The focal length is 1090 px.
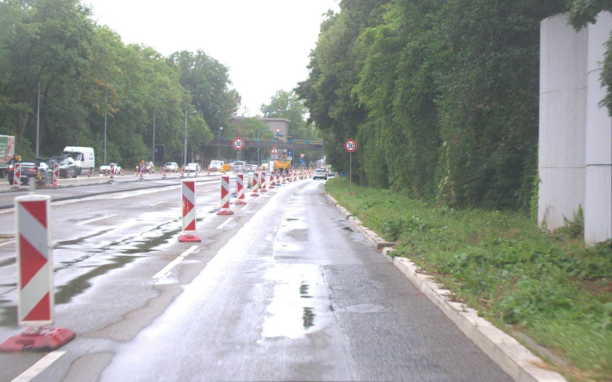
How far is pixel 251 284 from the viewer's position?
14.5 m

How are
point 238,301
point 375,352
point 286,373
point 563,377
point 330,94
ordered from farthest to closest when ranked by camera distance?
point 330,94, point 238,301, point 375,352, point 286,373, point 563,377

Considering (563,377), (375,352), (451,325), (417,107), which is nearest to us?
(563,377)

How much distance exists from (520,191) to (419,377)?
24.6 m

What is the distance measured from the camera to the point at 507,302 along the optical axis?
11298 mm

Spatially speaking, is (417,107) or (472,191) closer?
(472,191)

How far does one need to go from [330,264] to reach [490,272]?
397 cm

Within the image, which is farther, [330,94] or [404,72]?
[330,94]

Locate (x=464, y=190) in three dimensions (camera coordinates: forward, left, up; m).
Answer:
(32.59, -4.80, -0.11)

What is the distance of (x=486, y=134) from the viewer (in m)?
29.5

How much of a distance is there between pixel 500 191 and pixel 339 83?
143 ft

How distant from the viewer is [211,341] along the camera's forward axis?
382 inches

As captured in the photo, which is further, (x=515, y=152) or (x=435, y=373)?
(x=515, y=152)

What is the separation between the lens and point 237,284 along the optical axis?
14666mm

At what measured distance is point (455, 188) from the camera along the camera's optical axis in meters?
33.0

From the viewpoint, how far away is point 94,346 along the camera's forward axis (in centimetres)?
926

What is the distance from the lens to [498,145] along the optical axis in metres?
33.2

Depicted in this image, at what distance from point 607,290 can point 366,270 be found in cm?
433

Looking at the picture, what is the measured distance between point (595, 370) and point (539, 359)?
85cm

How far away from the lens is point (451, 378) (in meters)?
8.23

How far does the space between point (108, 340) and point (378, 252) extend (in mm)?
10924

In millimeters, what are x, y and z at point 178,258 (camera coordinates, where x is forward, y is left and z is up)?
(18061, 2074, -1170)

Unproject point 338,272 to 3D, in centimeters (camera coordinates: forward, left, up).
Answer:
(1659, -52, -128)
